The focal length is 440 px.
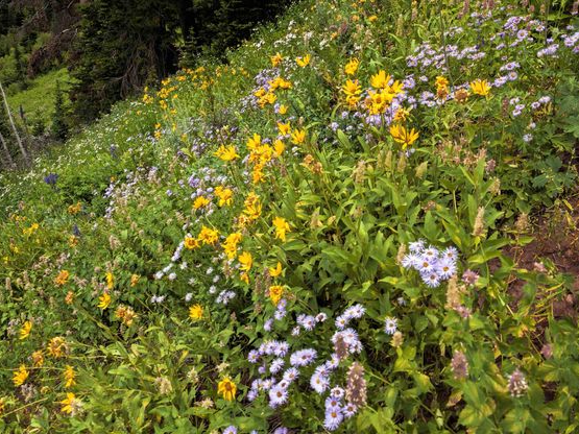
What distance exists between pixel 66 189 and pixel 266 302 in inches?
199

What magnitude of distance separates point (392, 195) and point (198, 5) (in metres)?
7.51

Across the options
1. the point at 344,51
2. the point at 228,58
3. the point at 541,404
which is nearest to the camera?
the point at 541,404

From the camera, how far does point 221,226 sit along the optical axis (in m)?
2.95

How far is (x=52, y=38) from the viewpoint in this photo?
13.6 metres

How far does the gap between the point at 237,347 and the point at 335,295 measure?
551 millimetres

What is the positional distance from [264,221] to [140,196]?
2.22 m

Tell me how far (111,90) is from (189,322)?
989 centimetres

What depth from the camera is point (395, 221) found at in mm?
2131

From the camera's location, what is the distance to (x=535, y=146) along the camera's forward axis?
7.77 feet

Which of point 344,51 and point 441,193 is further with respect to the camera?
point 344,51

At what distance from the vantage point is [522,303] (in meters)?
1.56

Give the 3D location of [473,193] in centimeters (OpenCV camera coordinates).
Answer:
(90, -12, 215)

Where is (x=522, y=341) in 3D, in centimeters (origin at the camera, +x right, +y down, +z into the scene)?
(80, 43, 150)

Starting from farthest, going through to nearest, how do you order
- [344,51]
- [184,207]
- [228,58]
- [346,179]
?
[228,58] → [344,51] → [184,207] → [346,179]

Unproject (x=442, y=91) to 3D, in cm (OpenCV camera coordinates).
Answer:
(79, -65, 225)

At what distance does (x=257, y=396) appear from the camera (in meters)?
1.91

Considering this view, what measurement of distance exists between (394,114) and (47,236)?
4.00 m

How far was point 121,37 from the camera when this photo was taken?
9.92m

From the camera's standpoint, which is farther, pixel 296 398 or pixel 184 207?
pixel 184 207

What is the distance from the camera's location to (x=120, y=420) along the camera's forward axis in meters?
2.01

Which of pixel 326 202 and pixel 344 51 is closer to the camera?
pixel 326 202

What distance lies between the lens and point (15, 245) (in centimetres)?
469
